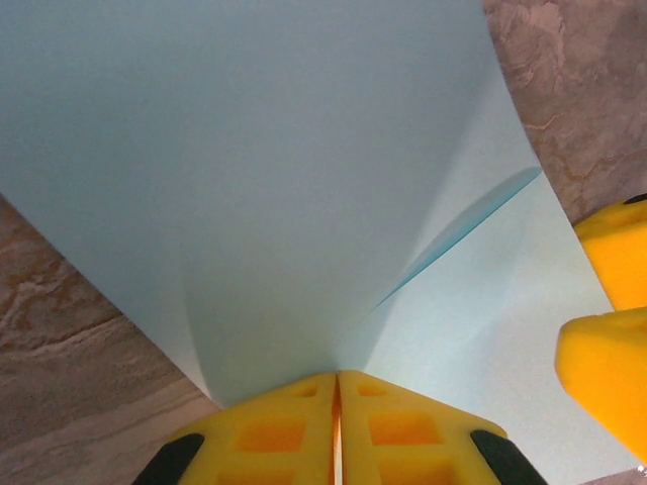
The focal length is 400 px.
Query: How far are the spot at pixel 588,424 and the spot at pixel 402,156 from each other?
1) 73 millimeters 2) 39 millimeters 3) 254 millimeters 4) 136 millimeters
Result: 4) 136 millimeters
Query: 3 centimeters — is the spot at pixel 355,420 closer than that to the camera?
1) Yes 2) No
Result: 2) No
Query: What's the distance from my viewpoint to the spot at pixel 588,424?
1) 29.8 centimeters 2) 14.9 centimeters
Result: 2) 14.9 centimeters
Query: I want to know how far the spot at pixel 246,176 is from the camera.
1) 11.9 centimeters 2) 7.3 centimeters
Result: 2) 7.3 centimeters
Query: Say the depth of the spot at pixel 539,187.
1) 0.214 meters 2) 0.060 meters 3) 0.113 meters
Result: 3) 0.113 meters
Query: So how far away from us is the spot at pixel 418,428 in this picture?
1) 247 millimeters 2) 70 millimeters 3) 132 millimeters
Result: 2) 70 millimeters
